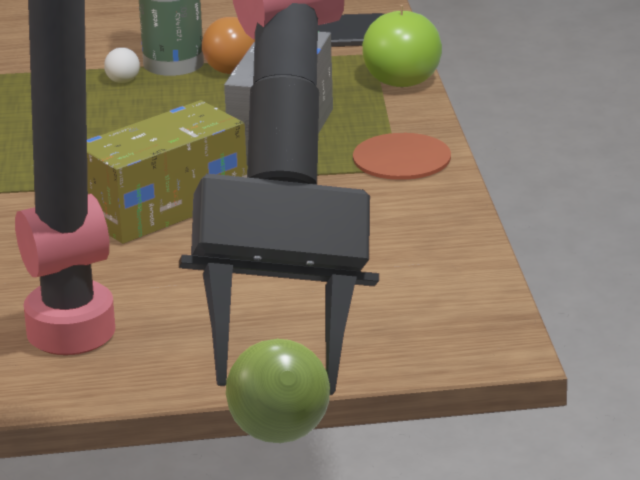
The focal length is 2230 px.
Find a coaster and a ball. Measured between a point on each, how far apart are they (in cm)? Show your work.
Coaster: at (401, 156), depth ≈ 204.8 cm
Ball: at (121, 65), depth ≈ 219.8 cm
Offset in the image plane ≈ 28.6 cm
Depth offset = 219.8 - 204.8 = 15.0 cm
Total distance = sqrt(offset in the image plane^2 + depth offset^2) = sqrt(28.6^2 + 15.0^2) = 32.3 cm
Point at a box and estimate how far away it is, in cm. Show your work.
Location: (161, 166)
Edge pixels: (151, 117), (188, 218)
Apparent size = sqrt((188 - 151)^2 + (218 - 117)^2) = 108 px
True size ≈ 9.5 cm
Depth = focal length * true size / apparent size = 2230 * 9.5 / 108 = 196.2 cm
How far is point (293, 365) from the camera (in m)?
1.36
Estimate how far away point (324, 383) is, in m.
1.37
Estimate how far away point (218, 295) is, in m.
1.40
